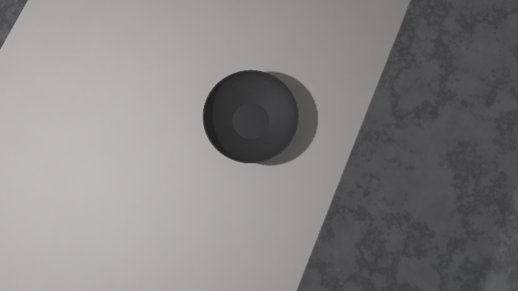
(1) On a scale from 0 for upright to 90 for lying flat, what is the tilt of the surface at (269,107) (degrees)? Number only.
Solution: 62
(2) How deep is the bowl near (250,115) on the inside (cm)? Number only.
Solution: 3.5
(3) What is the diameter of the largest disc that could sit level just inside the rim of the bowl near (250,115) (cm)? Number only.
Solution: 14.0
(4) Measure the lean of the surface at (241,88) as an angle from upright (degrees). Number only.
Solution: 55
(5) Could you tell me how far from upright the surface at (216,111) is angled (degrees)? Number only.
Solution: 53
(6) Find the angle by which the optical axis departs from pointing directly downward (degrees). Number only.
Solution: 9
